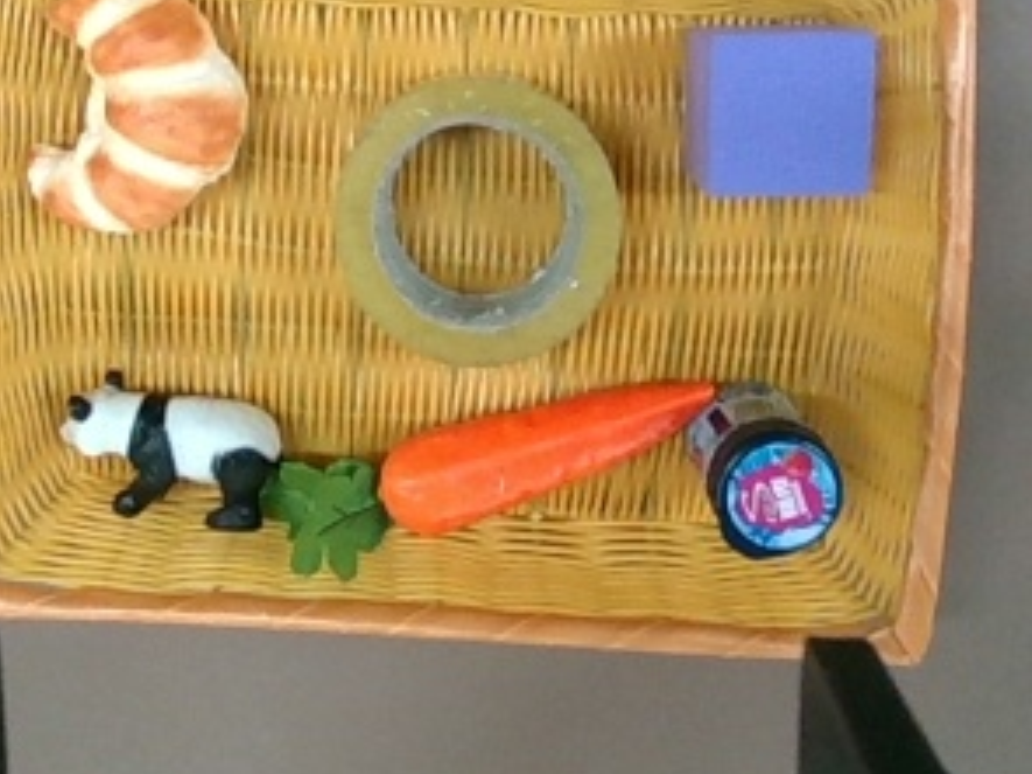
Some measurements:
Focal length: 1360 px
(1) In a top-to-bottom list of what's in the photo, would the tape be placed after the carrot?
Solution: No
(2) To drag the basket located at column 341, row 5 toward the centre of the photo, which way should it be pulled, left or right?
Solution: Right
